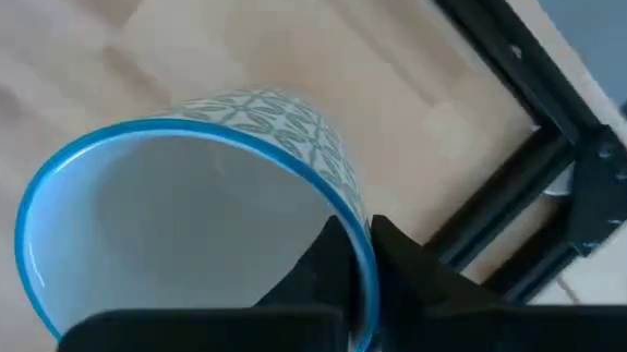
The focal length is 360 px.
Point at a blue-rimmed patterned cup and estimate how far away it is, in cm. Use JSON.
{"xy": [131, 246], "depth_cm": 11.5}
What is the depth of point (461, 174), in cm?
22.0
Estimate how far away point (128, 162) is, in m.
0.11
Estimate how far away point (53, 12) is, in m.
0.17
